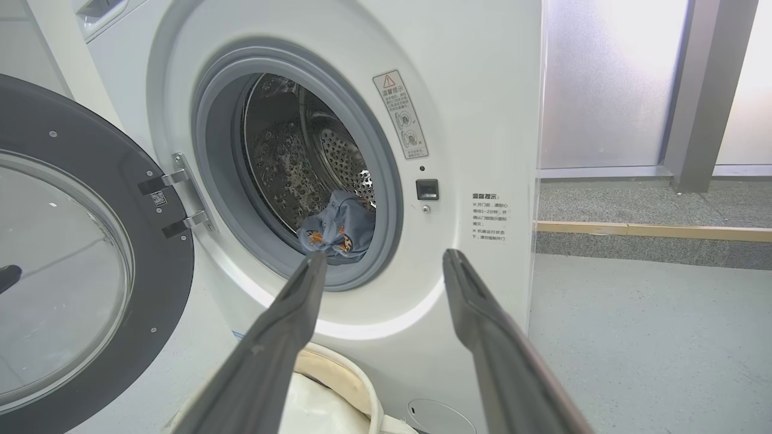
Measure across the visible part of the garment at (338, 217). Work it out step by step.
Actual size ~ 11.4 cm
Opposite edges: (330, 255), (344, 191)
Size in the image = sqrt((344 - 330)**2 + (255 - 191)**2) = 66 px
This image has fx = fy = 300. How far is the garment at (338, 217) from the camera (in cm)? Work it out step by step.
Depth = focal length * actual size / size in the image = 300 * 11.4 / 66 = 51.8 cm
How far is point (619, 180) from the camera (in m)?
1.05
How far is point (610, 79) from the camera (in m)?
0.95
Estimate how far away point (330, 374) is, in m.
0.49
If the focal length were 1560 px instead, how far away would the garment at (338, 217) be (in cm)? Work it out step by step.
Depth = focal length * actual size / size in the image = 1560 * 11.4 / 66 = 269.5 cm
